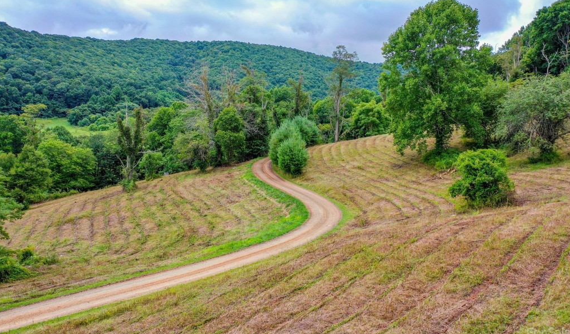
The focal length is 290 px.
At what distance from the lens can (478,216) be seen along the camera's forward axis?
12863 mm

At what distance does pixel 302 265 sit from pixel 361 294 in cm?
333

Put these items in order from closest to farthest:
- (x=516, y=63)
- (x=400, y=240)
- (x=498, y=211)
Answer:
(x=400, y=240) < (x=498, y=211) < (x=516, y=63)

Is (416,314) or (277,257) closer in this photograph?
(416,314)

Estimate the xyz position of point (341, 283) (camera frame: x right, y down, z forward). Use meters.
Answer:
(1.86, 3.83, 9.35)

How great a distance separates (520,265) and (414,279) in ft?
9.33

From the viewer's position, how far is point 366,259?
10509 millimetres

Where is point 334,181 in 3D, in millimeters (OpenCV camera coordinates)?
(5027, 1484, 29029)

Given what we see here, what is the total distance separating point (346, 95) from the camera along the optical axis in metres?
51.9

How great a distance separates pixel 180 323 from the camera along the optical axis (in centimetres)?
870

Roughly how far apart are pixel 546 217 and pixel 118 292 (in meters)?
17.5

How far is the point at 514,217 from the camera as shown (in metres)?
11.5

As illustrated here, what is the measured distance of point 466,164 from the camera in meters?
15.9

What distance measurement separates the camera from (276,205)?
25.7 m

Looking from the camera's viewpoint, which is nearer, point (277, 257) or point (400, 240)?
point (400, 240)

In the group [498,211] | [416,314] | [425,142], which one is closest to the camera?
[416,314]

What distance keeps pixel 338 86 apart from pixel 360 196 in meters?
32.4

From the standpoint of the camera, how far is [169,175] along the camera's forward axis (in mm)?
43859

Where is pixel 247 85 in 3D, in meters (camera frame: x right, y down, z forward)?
(-6.98, -15.09, 52.80)

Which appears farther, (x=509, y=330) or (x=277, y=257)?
(x=277, y=257)

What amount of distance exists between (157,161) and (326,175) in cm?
2946

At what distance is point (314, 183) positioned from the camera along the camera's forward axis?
3003cm

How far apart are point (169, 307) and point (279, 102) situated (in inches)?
2393
